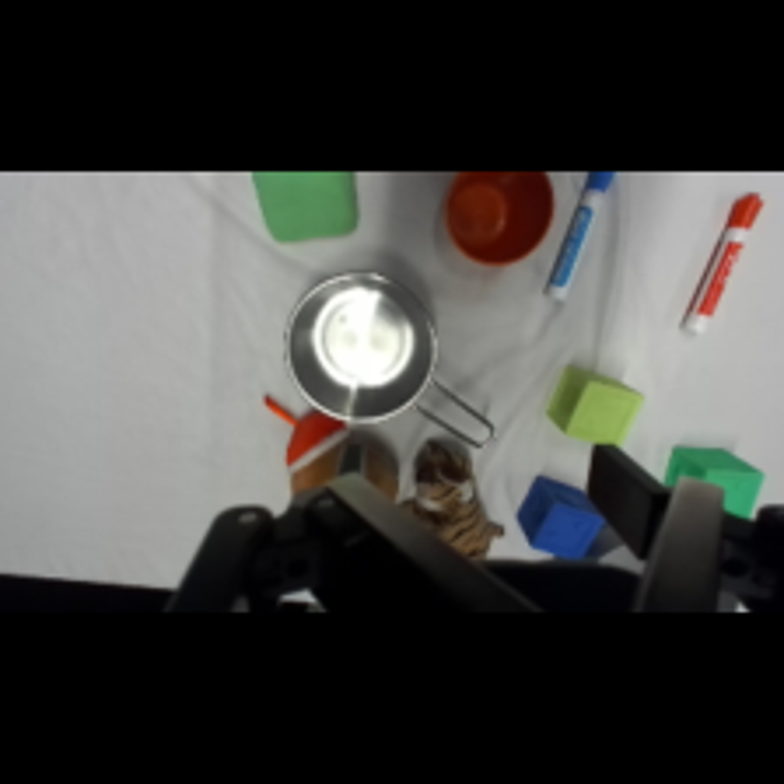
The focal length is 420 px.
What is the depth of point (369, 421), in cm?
40.2
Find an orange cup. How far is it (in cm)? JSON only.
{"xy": [495, 218], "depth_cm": 37.7}
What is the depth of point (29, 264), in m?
0.39
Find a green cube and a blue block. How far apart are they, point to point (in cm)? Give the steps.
Green cube: at (589, 407), depth ≈ 38.0 cm
Blue block: at (558, 519), depth ≈ 41.5 cm
Gap across the image ≈ 11.2 cm
Depth gap = 41.5 − 38.0 = 3.5 cm
Total distance = √(gap across the image² + depth gap²) = √(11.2² + 3.5²) = 11.7 cm
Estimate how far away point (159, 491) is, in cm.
45.4
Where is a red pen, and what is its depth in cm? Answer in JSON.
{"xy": [729, 246], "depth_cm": 36.9}
